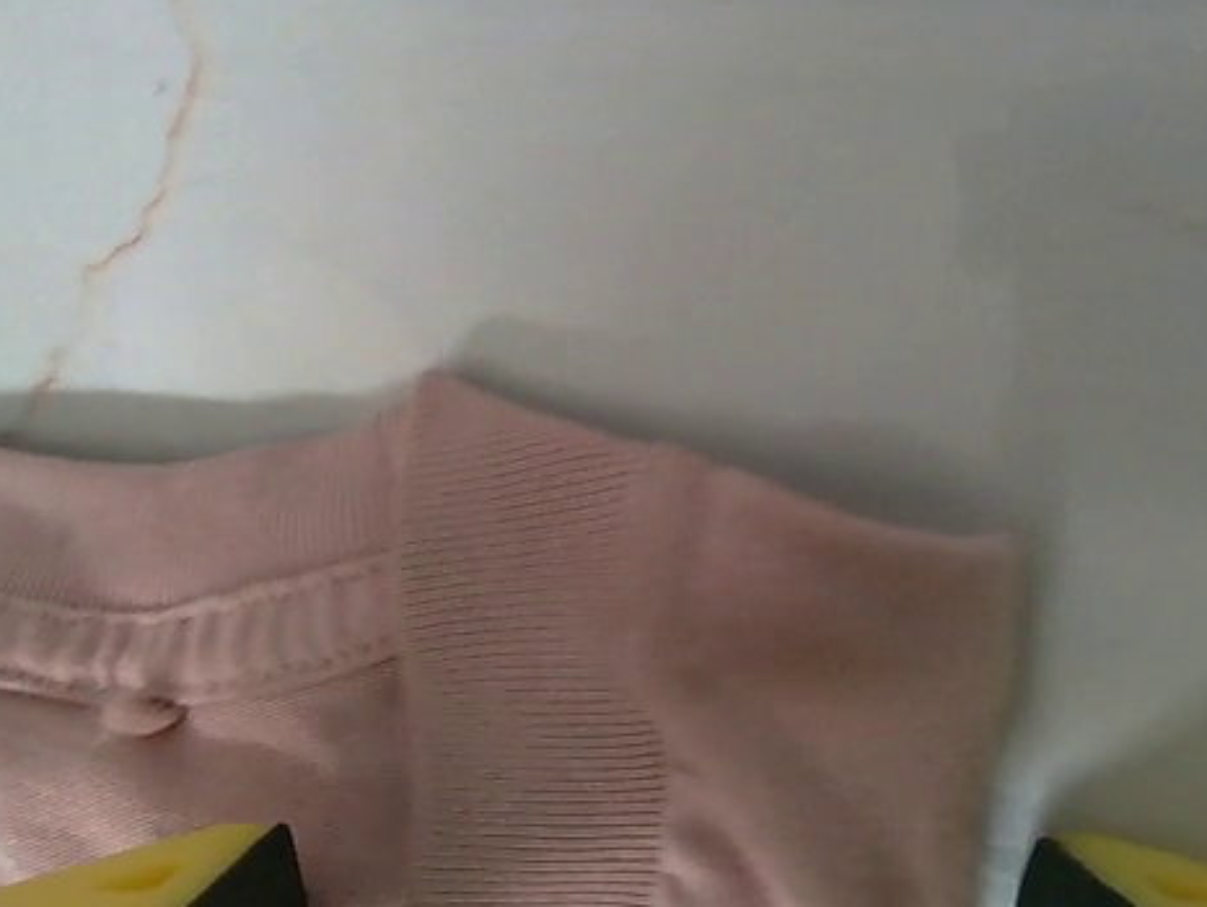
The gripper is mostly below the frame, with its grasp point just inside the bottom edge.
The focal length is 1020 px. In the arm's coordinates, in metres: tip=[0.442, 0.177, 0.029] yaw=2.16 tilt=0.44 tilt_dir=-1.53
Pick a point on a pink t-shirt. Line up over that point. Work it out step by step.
Pink t-shirt: pixel (617, 726)
Going straight down, the gripper lands at: (669, 862)
Gap right in the image ≈ -0.005 m
Gap up in the image ≈ 0.012 m
Image right, in the arm's axes = (cos(yaw), sin(yaw)) = (cos(2.16), sin(2.16)) = (-0.556, 0.831)
Image up, in the arm's axes = (-sin(yaw), cos(yaw)) = (-0.831, -0.556)
Move = gap right * image right + gap up * image up = -0.005 * (-0.556, 0.831) + 0.012 * (-0.831, -0.556) = (-0.007, -0.011) m
Goal = tip + move = (0.442, 0.177) + (-0.007, -0.011) = (0.435, 0.166) m
Distance to move = sqrt((-0.007)^2 + (-0.011)^2) = 0.013 m
Lined up before moving (within 0.02 m)? 0.013 < 0.02, so yes
